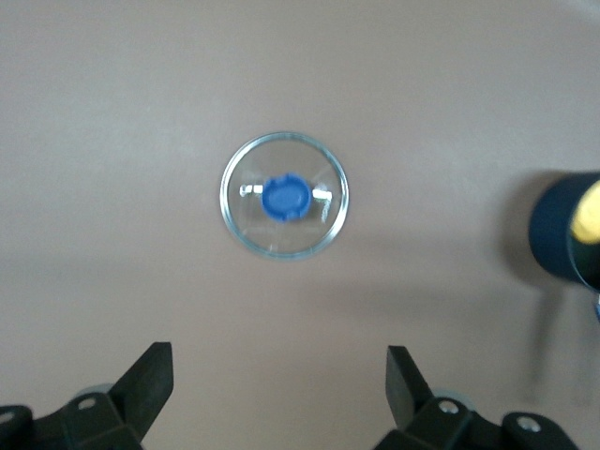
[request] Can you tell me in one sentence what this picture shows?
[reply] A round clear lid with a blue knob rests on a plain pale surface, with a dark blue container holding something yellow at the right edge and two black gripper fingers at the bottom.
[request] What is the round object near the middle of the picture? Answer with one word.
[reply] Lid
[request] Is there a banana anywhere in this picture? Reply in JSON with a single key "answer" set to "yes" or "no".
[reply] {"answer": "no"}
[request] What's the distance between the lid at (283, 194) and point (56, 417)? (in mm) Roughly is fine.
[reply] 356
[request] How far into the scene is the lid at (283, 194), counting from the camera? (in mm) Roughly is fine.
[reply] 443
